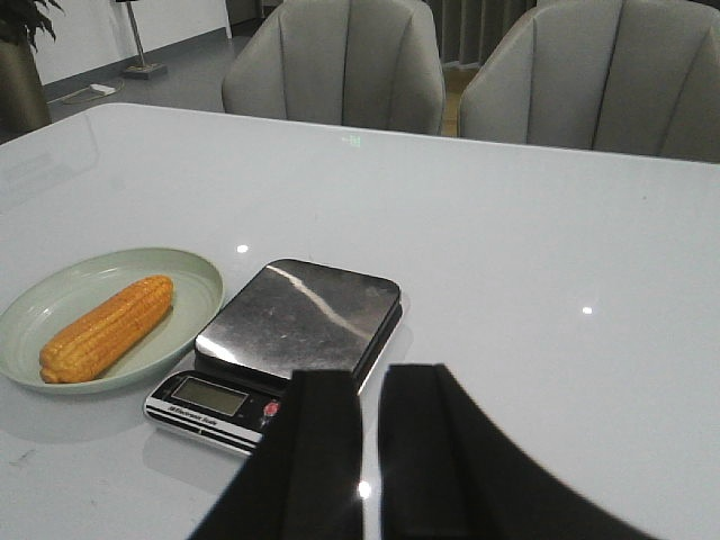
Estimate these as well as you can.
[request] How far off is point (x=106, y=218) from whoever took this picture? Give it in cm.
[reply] About 70.9 cm.
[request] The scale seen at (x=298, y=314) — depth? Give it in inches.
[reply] About 18.3 in.
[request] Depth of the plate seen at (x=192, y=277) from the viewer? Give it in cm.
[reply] About 56.7 cm.
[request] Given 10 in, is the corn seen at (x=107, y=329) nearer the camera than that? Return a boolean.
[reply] False
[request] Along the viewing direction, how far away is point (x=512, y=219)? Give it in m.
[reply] About 0.661 m.
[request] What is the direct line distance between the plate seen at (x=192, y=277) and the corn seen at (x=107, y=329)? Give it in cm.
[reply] About 12.2 cm.
